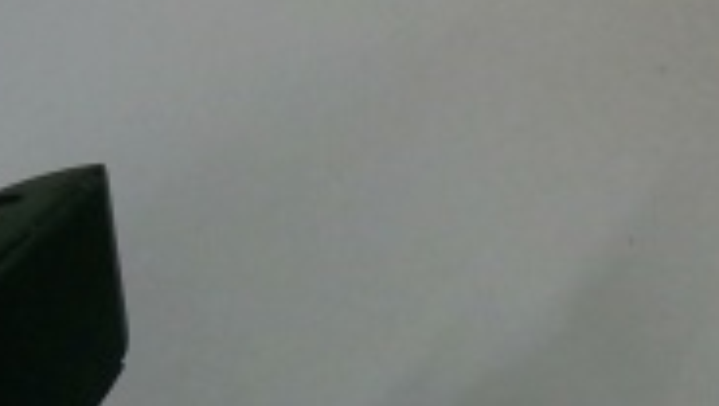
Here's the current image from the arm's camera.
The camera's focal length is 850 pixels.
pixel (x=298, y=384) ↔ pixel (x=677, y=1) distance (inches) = 4.9
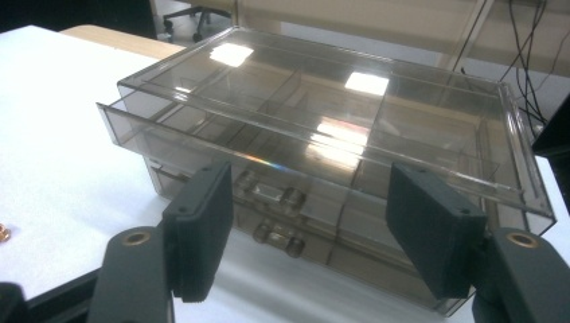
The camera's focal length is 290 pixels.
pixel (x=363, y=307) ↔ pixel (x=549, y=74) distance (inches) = 61.9
